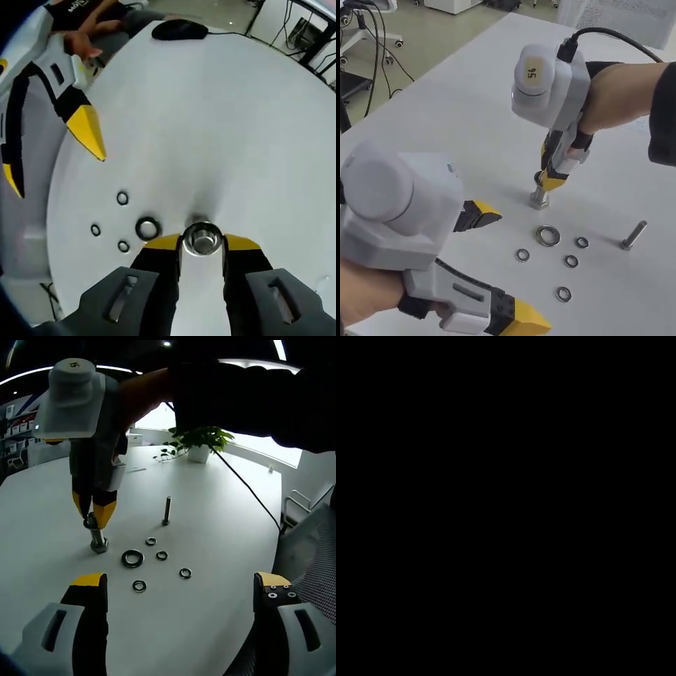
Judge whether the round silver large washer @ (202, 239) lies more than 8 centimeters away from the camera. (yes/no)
Yes.
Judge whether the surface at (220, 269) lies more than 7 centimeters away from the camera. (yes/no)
Yes.
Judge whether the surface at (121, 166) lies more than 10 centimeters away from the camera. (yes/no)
Yes.
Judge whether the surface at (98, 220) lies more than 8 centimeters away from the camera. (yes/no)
Yes.
